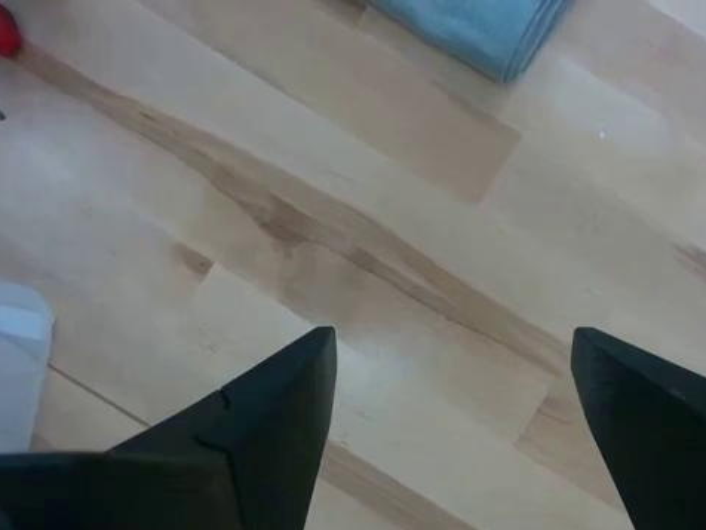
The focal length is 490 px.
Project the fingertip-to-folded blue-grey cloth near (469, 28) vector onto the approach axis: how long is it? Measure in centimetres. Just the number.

14.8

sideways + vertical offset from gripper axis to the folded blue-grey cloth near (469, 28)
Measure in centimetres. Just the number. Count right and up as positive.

1.1, 7.9

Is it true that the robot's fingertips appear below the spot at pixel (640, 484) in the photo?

no

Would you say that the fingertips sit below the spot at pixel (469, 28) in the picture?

yes

